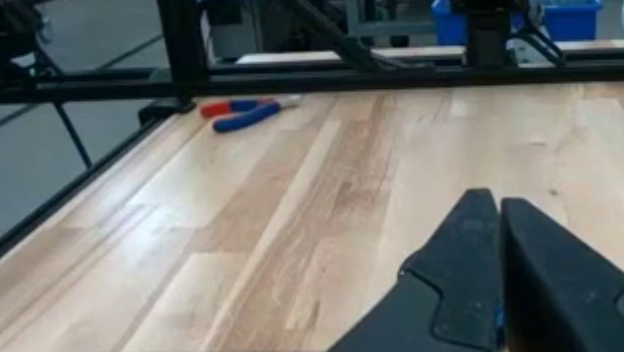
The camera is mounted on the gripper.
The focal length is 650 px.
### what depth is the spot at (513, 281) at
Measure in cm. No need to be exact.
Somewhere near 9 cm.

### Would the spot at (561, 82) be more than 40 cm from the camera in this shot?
Yes.

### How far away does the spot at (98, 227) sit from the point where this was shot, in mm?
Its depth is about 535 mm.

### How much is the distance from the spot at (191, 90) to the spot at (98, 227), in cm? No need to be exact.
31 cm or so.

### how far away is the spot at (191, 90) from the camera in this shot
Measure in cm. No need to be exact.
The spot at (191, 90) sits about 81 cm away.

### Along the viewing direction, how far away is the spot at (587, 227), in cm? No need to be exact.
43 cm, roughly.

